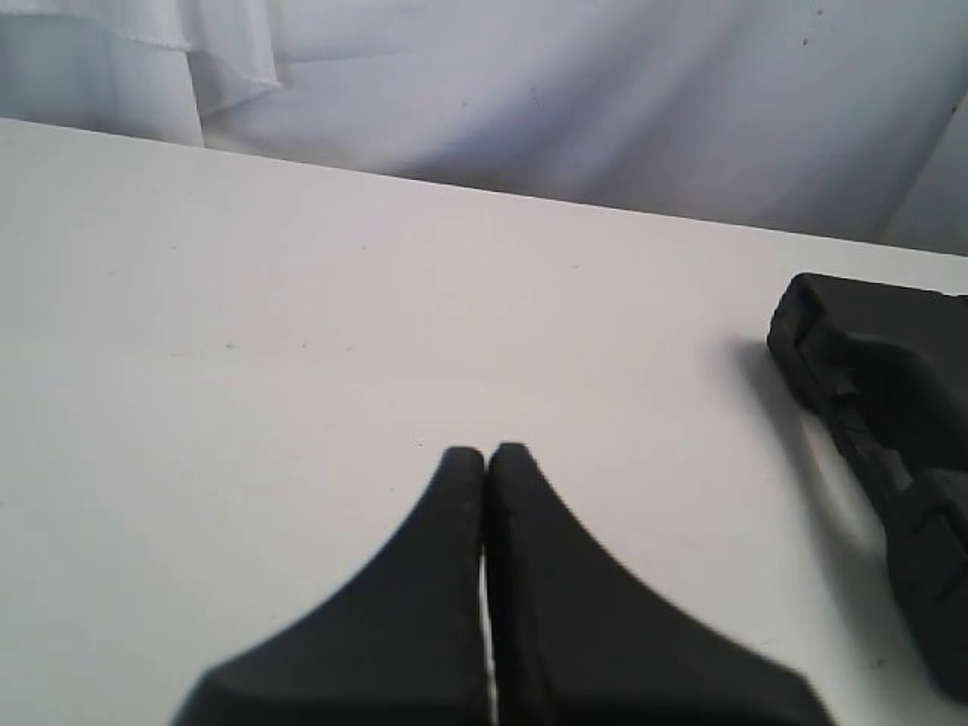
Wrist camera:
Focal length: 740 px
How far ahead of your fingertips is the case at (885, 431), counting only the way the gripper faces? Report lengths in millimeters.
266 millimeters

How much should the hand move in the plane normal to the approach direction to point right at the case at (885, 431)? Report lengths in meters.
0.220 meters to the right, 0.126 meters down

